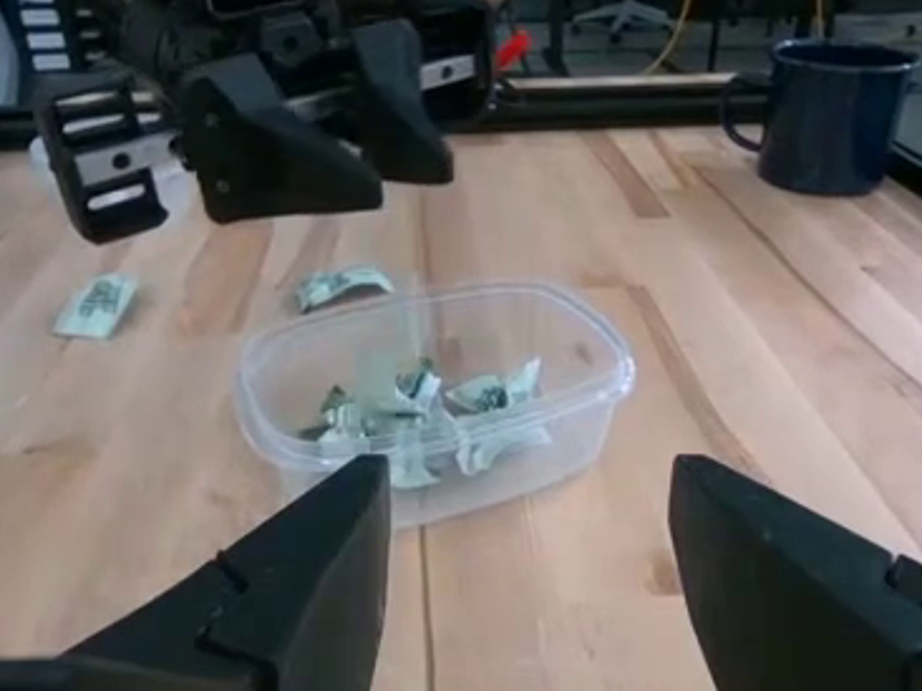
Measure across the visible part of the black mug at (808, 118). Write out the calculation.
Real size ≈ 11.1 cm
Opposite edges: (791, 190), (828, 41)
Size in the image = √((828 − 791)² + (190 − 41)²) = 154 px
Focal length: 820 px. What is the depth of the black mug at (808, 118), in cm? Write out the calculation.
Distance = focal length × real size ÷ size in the image = 820 × 11.1 ÷ 154 = 59.1 cm
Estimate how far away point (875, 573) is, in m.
0.072
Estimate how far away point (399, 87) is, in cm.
25.5
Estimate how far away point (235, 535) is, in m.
0.299
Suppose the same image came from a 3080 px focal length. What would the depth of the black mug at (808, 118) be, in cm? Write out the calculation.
Distance = focal length × real size ÷ size in the image = 3080 × 11.1 ÷ 154 = 222.0 cm
